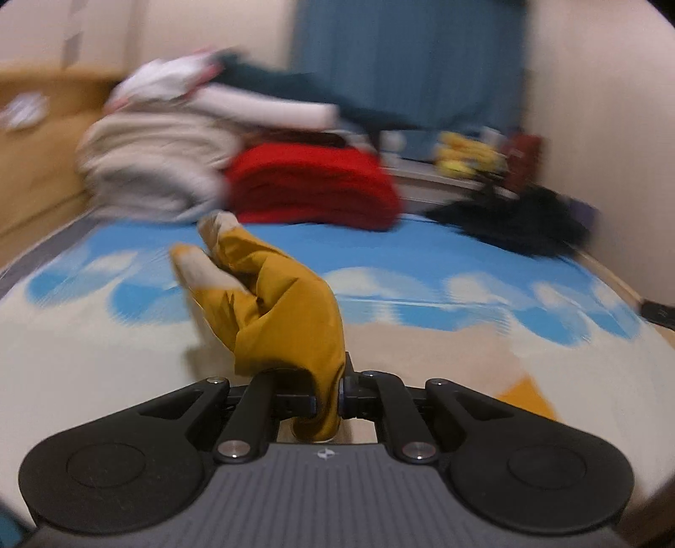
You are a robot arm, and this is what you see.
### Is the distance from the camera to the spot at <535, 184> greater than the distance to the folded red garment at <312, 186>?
Yes.

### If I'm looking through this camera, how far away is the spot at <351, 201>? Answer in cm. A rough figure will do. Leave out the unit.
100

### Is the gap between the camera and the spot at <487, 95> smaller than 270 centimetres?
Yes.

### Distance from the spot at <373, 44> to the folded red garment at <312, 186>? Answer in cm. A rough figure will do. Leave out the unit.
154

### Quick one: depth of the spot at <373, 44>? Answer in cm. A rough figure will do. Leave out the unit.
167

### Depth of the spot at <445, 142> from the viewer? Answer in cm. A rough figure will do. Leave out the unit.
158

